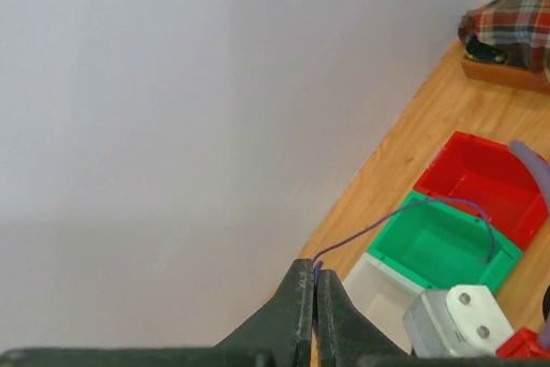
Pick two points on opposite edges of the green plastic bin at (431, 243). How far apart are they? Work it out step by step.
True size ≈ 18.5 cm
Edges: (393, 216), (501, 285)
Size in pixels = sqrt((501 - 393)^2 + (285 - 216)^2) = 128 px
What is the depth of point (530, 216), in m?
0.634
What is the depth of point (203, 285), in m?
0.773
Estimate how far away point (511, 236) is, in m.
0.629
